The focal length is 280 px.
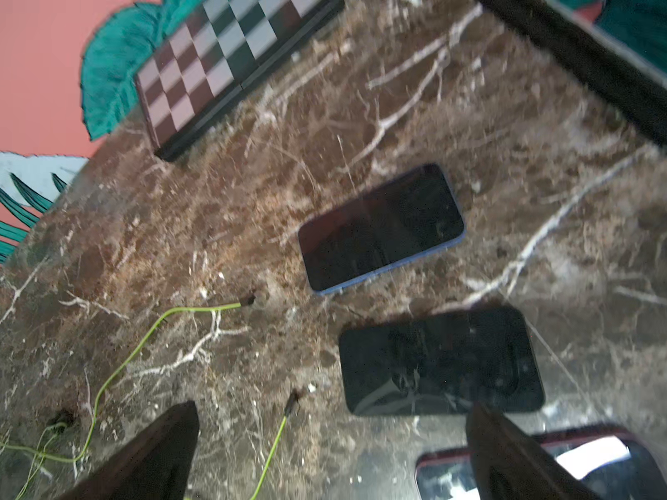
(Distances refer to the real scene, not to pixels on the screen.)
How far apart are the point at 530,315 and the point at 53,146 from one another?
69.0 centimetres

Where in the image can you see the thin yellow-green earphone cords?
(176, 311)

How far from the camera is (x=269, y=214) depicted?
31.3 cm

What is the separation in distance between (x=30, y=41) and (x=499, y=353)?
2.067 ft

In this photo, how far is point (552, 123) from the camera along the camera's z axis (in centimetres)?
22.8

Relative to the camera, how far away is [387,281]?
25.5 cm

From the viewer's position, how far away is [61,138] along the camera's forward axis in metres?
0.458

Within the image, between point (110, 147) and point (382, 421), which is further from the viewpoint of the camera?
point (110, 147)

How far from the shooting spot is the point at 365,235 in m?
0.261

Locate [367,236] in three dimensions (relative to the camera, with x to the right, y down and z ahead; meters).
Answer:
(0.031, -0.012, 0.261)

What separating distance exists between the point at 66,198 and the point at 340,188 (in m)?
0.495

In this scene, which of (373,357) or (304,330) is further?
(304,330)

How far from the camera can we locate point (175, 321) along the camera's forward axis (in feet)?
1.112

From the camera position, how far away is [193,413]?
0.298 ft

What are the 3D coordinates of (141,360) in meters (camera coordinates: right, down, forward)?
(-0.244, 0.131, 0.350)

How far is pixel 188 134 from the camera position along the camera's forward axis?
356mm

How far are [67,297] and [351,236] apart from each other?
0.467 meters

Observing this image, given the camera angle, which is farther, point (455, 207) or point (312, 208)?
point (312, 208)
